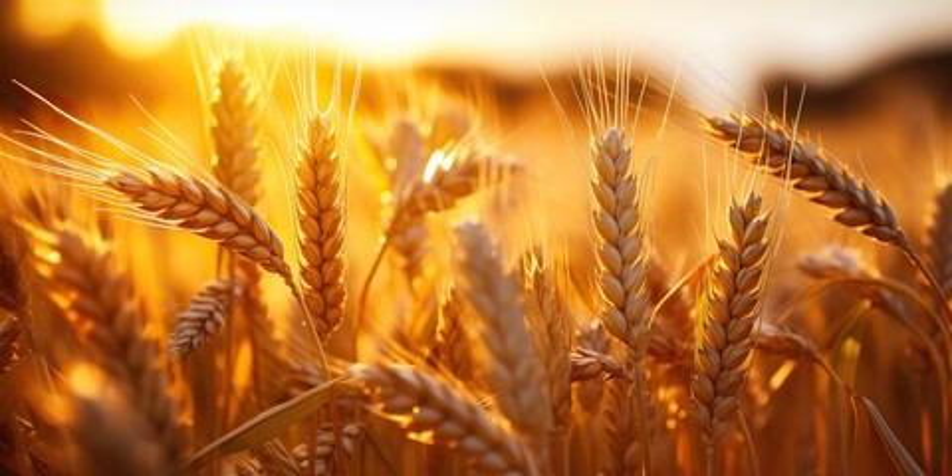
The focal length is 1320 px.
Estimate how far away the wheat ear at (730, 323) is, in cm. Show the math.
Edges: (754, 192), (707, 453)
Physical size: about 9.7 cm
Apparent size = sqrt((754 - 707)^2 + (453 - 192)^2) = 265 px
Distance from the camera = focal length * physical size / apparent size = 1320 * 9.7 / 265 = 48.3 cm
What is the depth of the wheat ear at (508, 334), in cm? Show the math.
Edges: (479, 223), (541, 447)
Physical size: about 7.2 cm
Apparent size = sqrt((541 - 479)^2 + (447 - 223)^2) = 232 px
Distance from the camera = focal length * physical size / apparent size = 1320 * 7.2 / 232 = 41.0 cm
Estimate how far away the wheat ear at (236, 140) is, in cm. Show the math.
Edges: (234, 58), (238, 196)
Physical size: about 6.1 cm
Apparent size = sqrt((238 - 234)^2 + (196 - 58)^2) = 138 px
Distance from the camera = focal length * physical size / apparent size = 1320 * 6.1 / 138 = 58.3 cm
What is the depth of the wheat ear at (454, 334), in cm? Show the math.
Edges: (451, 287), (462, 379)
Physical size: about 3.7 cm
Apparent size = sqrt((462 - 451)^2 + (379 - 287)^2) = 93 px
Distance from the camera = focal length * physical size / apparent size = 1320 * 3.7 / 93 = 52.5 cm
